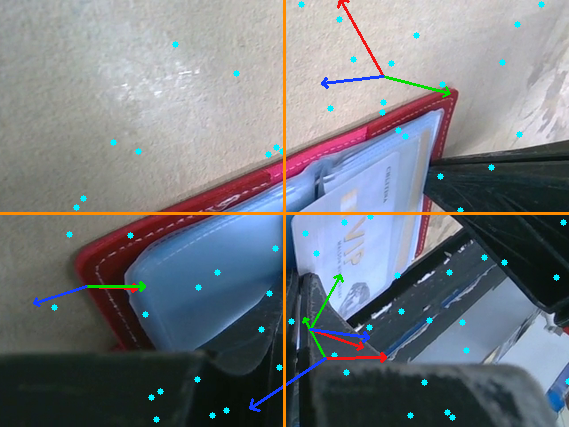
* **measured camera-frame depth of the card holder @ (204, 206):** 0.114 meters
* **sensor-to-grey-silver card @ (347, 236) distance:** 0.156 meters
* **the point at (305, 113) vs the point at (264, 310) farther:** the point at (305, 113)
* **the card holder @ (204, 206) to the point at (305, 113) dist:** 0.043 meters
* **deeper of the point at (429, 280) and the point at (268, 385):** the point at (429, 280)
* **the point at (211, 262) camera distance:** 0.119 meters
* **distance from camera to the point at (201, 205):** 0.113 meters
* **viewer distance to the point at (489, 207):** 0.160 meters
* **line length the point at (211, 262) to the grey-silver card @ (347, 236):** 0.061 meters
